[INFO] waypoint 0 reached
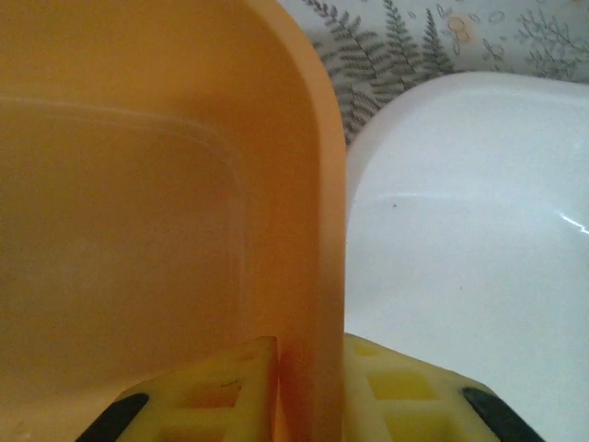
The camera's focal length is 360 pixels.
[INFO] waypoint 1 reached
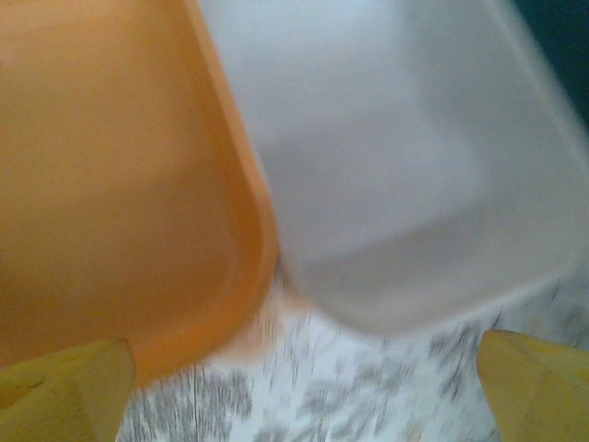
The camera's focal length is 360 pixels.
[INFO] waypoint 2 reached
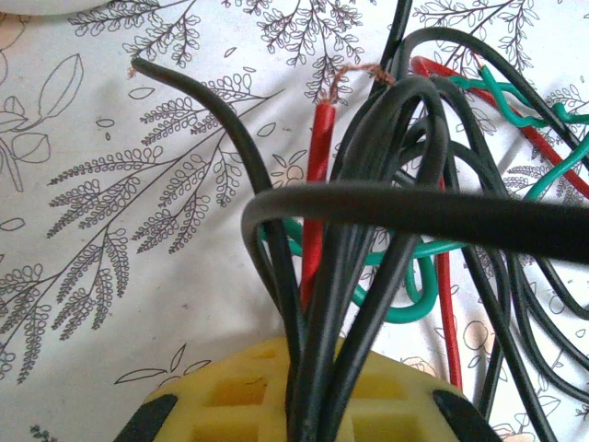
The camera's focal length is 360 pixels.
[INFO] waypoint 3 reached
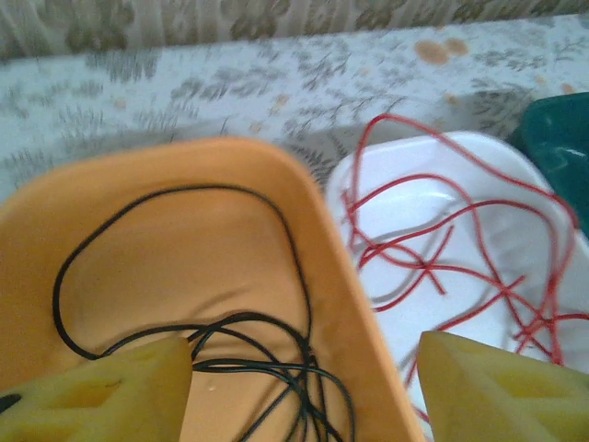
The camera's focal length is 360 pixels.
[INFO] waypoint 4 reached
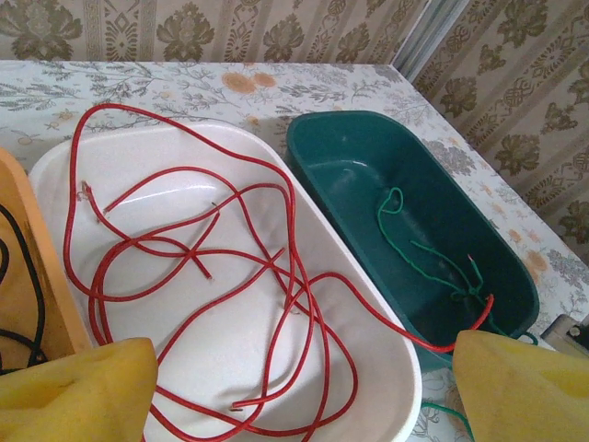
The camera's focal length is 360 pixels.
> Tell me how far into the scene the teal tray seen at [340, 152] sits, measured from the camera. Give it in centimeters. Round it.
39 cm
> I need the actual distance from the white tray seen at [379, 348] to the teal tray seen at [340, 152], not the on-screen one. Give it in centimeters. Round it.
22 cm
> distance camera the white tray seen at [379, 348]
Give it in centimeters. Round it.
23 cm
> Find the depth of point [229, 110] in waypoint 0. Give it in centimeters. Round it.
12 cm
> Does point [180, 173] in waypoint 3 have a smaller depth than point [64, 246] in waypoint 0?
No
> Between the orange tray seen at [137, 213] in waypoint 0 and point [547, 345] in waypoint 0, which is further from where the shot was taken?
Point [547, 345] in waypoint 0
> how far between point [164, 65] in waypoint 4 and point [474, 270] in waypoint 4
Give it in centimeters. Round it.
39 cm
